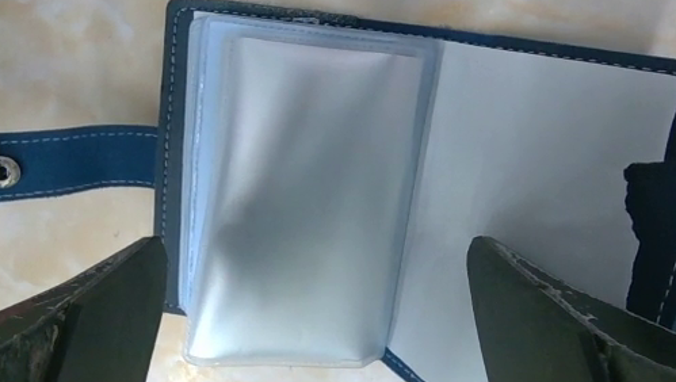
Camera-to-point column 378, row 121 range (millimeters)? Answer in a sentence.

It's 153 millimetres away.

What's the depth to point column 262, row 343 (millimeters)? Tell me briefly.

Somewhere near 169 millimetres.

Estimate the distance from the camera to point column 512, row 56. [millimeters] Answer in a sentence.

The depth is 137 millimetres.

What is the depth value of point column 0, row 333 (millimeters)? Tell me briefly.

85 millimetres, roughly.

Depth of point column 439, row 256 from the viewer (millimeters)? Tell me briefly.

Roughly 160 millimetres from the viewpoint.

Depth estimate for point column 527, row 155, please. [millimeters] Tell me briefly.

137 millimetres from the camera.

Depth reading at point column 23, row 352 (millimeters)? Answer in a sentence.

It's 80 millimetres away.

